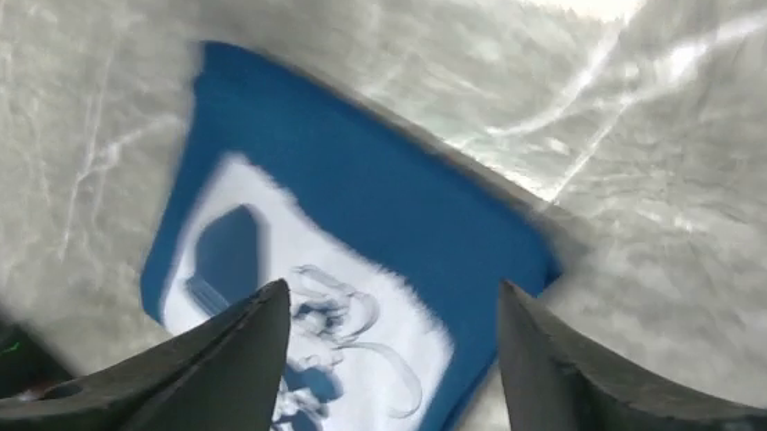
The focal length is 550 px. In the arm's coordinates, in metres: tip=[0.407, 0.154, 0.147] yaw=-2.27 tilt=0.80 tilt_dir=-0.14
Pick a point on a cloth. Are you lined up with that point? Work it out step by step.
Cloth: at (298, 190)
Going straight down, the gripper lands at: (520, 222)
Error right in the picture ≈ -0.123 m
Error up in the picture ≈ 0.006 m
Picture right, in the arm's axes = (cos(yaw), sin(yaw)) = (cos(-2.27), sin(-2.27)) = (-0.644, -0.765)
Picture up, in the arm's axes = (-sin(yaw), cos(yaw)) = (0.765, -0.644)
Move = error right · picture right + error up · picture up = -0.123 · (-0.644, -0.765) + 0.006 · (0.765, -0.644) = (0.084, 0.090) m
Target = tip + move = (0.407, 0.154) + (0.084, 0.090) = (0.491, 0.244) m
Length of the move = √(0.084² + 0.090²) = 0.123 m
Lined up (within 0.02 m)? 0.123 ≥ 0.02, so no
